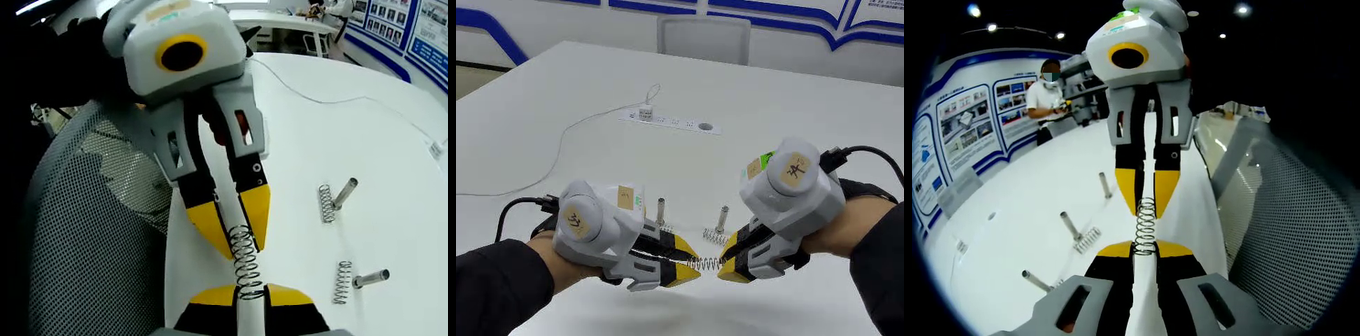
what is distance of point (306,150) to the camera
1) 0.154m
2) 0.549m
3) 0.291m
3
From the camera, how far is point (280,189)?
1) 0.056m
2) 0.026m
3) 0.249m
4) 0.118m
3
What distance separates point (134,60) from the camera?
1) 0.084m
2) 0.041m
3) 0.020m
1
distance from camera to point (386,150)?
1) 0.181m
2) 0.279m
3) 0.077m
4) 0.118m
2
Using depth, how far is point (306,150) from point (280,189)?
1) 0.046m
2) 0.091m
2
